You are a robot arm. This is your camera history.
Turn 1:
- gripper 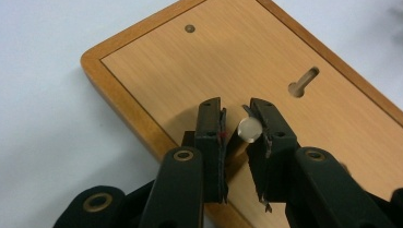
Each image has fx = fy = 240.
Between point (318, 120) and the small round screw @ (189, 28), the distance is 9.3 centimetres.
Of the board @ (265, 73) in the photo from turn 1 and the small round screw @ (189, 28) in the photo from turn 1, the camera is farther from the small round screw.
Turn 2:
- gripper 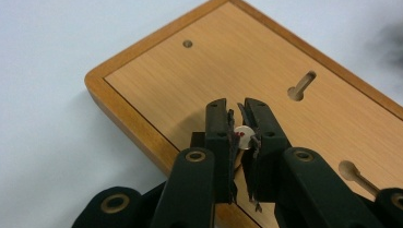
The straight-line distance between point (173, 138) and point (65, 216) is 6.7 centimetres.
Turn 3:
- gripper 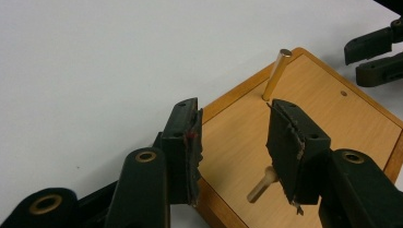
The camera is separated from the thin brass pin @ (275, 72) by 15.1 centimetres.
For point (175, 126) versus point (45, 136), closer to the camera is point (175, 126).
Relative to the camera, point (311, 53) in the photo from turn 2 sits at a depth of 15.4 centimetres.
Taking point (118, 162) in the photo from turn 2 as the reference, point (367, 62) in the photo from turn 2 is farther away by 4.4 centimetres.
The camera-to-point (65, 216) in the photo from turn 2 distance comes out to 12.1 centimetres.
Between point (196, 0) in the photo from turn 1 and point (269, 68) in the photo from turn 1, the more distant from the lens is point (196, 0) in the photo from turn 1.
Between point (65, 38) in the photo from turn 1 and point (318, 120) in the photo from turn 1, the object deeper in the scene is point (65, 38) in the photo from turn 1.
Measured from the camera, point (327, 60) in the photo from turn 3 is 25.2 centimetres away.
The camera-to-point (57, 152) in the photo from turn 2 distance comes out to 13.4 centimetres.
